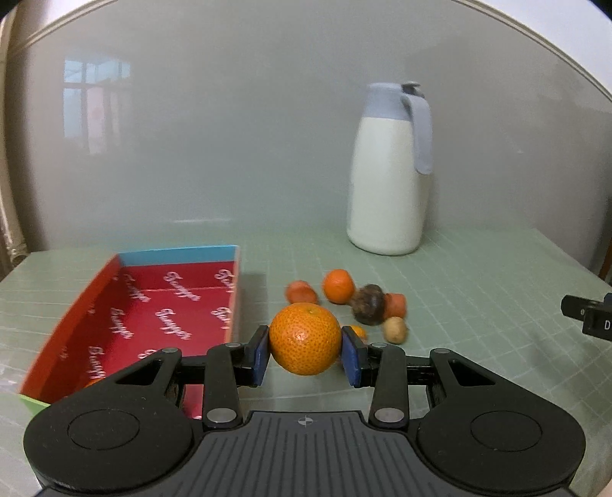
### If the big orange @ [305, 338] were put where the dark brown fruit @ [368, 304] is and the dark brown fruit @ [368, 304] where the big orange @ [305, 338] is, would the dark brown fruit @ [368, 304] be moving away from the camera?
no

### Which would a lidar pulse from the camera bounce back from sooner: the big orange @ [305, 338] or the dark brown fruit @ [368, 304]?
the big orange

